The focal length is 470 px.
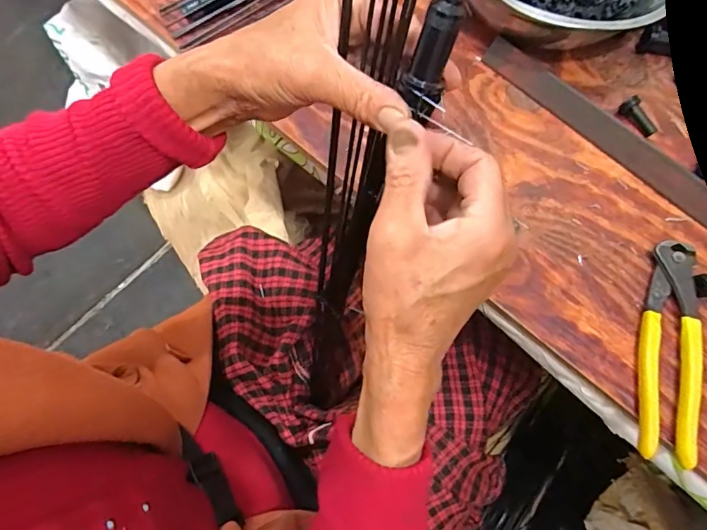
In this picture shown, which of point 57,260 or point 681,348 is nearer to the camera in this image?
point 681,348

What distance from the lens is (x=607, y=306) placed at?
0.374 m

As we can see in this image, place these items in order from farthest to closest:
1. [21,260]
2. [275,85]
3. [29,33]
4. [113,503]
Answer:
[29,33] > [21,260] > [275,85] > [113,503]

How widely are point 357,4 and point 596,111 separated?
0.269 m

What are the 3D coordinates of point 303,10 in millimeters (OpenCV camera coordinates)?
(-28, -142, 264)

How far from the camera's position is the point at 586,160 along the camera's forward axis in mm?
421

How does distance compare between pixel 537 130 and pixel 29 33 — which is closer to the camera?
pixel 537 130

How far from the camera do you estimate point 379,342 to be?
0.785 feet

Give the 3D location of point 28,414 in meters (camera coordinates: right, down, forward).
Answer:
(-0.122, 0.056, 0.178)

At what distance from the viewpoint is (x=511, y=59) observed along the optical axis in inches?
17.49

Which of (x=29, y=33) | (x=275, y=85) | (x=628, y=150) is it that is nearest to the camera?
(x=275, y=85)

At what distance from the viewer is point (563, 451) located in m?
1.024

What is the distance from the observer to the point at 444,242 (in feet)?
0.761

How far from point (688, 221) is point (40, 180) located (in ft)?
1.599

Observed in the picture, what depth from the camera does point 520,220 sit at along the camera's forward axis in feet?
1.326

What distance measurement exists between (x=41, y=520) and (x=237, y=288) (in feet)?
1.169

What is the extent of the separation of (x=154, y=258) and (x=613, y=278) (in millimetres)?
1155

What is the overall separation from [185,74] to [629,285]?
36.0cm

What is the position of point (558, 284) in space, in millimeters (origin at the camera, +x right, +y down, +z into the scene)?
(166, 16, 383)

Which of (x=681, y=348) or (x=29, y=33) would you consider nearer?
(x=681, y=348)

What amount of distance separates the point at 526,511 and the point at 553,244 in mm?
823

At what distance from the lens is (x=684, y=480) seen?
356mm

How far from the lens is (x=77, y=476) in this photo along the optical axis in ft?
0.676
